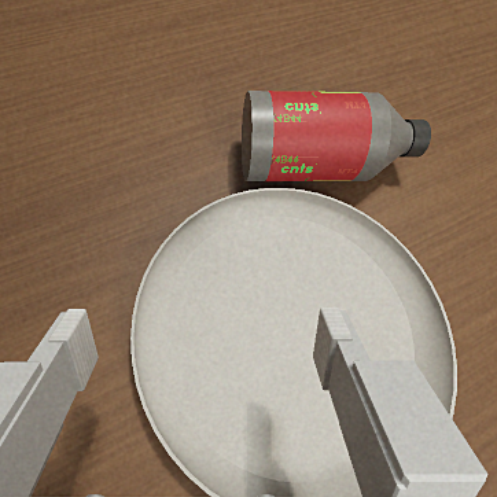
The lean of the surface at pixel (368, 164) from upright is 14°.
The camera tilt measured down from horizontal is 65°.
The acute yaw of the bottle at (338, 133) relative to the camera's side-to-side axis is 4°.
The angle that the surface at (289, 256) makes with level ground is 0°.
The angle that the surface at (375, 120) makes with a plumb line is 68°.
